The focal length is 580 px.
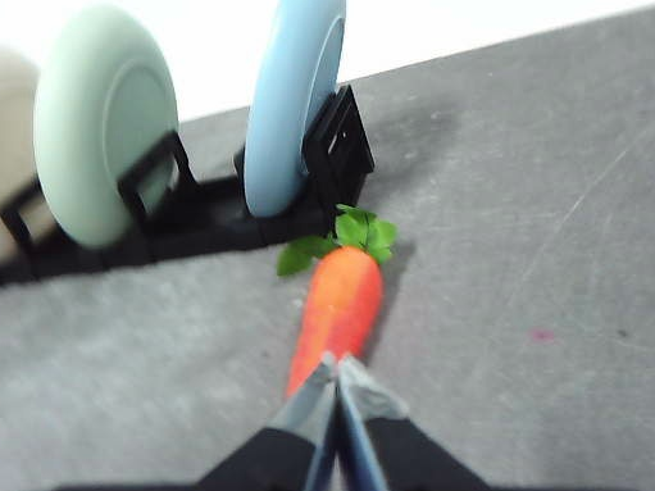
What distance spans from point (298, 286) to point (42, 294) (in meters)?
0.259

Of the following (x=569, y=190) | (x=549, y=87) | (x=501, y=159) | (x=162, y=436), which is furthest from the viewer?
(x=549, y=87)

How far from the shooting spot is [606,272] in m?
0.315

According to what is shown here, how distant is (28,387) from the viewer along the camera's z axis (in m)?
0.400

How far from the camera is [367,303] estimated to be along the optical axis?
327mm

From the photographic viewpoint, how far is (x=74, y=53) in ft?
1.316

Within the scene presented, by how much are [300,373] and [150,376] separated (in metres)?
0.126

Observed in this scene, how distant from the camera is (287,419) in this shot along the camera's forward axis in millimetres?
98

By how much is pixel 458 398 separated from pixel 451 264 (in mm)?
110

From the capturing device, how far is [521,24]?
2.254 feet

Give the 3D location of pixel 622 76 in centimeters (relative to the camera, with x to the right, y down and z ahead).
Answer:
(26.1, -15.0, 51.4)

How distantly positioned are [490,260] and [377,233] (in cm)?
7.2

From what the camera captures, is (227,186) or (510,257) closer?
(510,257)

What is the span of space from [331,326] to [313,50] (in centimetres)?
17.7

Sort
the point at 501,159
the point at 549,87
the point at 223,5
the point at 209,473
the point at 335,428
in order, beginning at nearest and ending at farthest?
the point at 209,473
the point at 335,428
the point at 501,159
the point at 549,87
the point at 223,5

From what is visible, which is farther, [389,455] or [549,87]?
[549,87]

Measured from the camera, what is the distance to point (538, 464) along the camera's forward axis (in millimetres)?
235

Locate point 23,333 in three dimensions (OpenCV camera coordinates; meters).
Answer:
(-0.243, 0.071, 0.468)

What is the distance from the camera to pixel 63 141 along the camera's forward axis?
1.329ft

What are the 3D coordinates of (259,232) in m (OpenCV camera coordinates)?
(-0.053, -0.010, 0.456)

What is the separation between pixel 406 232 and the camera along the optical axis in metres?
0.415

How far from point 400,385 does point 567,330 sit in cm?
8.9

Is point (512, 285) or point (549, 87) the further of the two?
point (549, 87)
